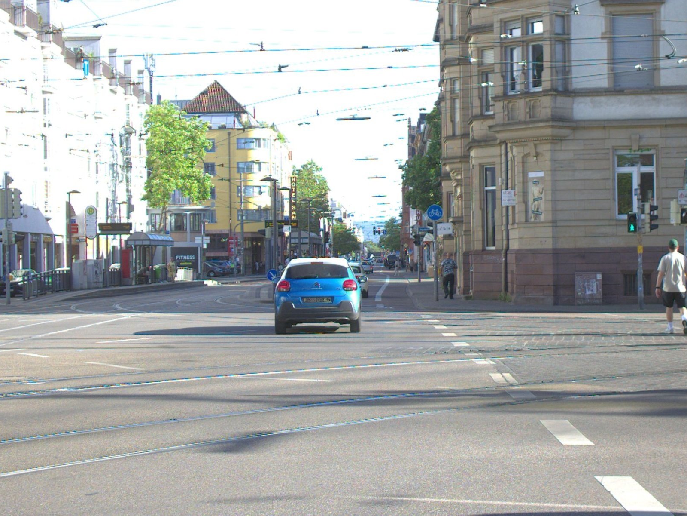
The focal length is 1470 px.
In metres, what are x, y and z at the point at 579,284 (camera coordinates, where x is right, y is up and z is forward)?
(7.09, -0.78, 44.16)

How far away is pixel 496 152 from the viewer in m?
51.3

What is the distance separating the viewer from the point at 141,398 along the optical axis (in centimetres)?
1610

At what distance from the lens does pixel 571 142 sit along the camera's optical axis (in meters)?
44.1

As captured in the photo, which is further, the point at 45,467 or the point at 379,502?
the point at 45,467

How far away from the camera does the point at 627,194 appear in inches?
1738

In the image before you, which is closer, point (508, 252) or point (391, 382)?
point (391, 382)

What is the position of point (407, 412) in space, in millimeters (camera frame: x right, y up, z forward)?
(625, -1502, 14461)

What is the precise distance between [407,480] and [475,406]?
190 inches

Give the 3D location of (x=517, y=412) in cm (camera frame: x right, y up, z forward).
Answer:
(170, -150, 1439)

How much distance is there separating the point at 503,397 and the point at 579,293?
1130 inches

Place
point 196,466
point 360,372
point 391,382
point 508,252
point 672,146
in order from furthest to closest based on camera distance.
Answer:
point 508,252 → point 672,146 → point 360,372 → point 391,382 → point 196,466

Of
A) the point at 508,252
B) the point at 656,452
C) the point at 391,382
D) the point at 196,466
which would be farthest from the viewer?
the point at 508,252

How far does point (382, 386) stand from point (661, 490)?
7761 millimetres

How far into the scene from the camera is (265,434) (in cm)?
1266

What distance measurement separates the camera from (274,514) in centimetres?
874

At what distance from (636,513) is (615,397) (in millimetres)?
6791

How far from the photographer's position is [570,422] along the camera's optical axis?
1330 centimetres

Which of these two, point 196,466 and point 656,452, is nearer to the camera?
point 196,466

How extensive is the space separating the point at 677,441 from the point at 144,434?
4.54 m

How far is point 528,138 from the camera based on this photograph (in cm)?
4475

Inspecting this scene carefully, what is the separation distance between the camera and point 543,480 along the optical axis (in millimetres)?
10164

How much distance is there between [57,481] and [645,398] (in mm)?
7637
